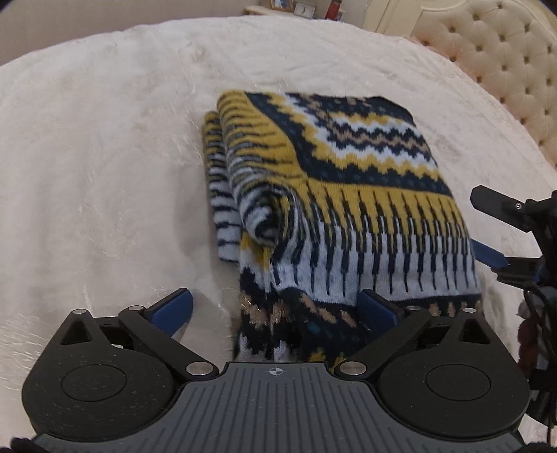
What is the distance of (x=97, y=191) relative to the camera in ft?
0.48

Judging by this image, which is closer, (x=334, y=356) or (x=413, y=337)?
(x=413, y=337)

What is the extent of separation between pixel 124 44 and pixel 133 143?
23.6cm

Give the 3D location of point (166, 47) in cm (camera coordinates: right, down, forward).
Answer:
(-14.9, -25.2, 26.4)

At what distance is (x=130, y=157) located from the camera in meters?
0.17

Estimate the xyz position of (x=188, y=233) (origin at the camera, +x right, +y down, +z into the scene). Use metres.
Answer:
(-0.053, 0.001, 0.152)

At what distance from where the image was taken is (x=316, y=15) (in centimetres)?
99.7

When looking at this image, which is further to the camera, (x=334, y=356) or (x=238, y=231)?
(x=238, y=231)

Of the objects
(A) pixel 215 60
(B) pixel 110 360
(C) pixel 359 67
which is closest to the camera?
(B) pixel 110 360

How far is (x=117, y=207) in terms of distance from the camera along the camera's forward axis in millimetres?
145

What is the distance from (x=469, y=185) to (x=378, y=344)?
0.34m

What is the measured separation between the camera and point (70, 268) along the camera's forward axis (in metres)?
0.12

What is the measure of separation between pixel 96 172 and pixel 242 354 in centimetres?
15.7

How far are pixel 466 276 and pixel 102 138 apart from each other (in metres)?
0.31

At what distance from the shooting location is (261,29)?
15.82 inches

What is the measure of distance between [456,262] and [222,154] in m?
0.19

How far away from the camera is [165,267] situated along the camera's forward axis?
13.7 centimetres

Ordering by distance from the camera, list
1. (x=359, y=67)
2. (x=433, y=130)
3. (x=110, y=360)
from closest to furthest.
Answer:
(x=110, y=360), (x=433, y=130), (x=359, y=67)

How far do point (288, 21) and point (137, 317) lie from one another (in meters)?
0.71

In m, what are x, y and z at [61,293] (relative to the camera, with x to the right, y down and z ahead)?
(-0.122, 0.035, 0.107)

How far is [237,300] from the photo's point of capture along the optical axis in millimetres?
140

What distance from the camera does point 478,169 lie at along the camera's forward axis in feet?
1.12

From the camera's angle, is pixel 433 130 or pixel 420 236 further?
pixel 433 130
